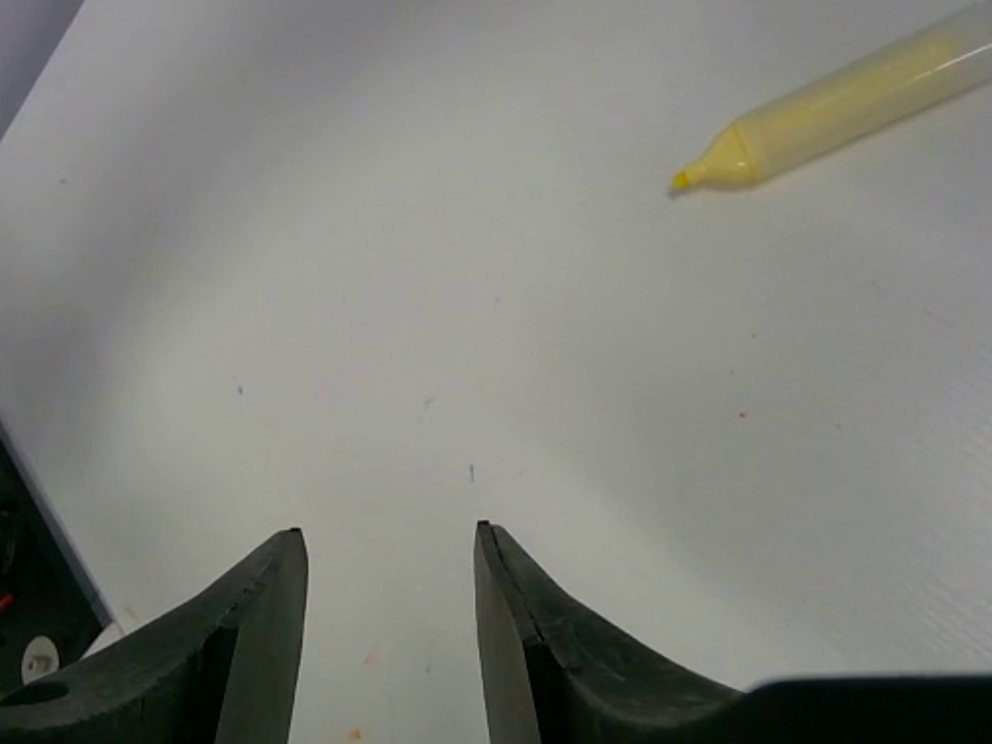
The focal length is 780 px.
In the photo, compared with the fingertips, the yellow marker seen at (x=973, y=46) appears higher.
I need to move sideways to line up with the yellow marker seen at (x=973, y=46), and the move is 17.2 cm to the right.
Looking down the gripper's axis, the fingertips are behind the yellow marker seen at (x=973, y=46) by 15.5 cm.
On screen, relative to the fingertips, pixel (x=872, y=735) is lower.
